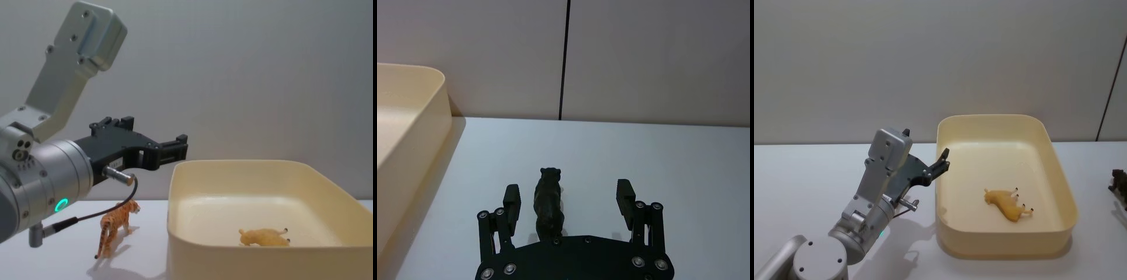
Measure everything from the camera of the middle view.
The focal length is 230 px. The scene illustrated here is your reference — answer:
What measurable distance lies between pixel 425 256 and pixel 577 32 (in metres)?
0.312

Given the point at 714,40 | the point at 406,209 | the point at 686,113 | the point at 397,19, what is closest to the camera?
the point at 406,209

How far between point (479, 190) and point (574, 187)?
4.70 inches

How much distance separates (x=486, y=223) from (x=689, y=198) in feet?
0.889

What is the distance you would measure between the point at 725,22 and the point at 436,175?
42.8cm

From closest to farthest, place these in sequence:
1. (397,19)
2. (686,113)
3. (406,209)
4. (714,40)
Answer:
(406,209) → (397,19) → (714,40) → (686,113)

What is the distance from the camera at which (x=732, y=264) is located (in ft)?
0.814

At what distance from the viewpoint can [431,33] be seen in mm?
302

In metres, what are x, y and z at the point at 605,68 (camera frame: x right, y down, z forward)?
(0.064, -0.108, 0.344)

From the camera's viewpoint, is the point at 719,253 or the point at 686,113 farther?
the point at 686,113

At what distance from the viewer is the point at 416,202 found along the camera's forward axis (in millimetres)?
256

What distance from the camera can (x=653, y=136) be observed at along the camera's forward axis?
38.7 centimetres

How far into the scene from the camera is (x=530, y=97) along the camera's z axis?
37.6cm

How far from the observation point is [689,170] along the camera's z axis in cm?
34.1

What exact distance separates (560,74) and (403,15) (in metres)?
0.215

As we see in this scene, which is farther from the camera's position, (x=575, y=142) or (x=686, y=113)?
(x=686, y=113)

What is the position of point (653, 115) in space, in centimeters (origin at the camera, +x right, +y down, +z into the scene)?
(16.1, -4.4, 40.9)

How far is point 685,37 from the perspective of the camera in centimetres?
31.6

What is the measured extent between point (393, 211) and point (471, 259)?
87 mm

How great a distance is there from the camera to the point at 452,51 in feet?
1.050

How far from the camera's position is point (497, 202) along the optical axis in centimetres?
27.2

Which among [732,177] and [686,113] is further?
[686,113]

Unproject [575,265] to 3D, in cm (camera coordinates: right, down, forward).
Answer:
(0.5, 5.6, 10.3)
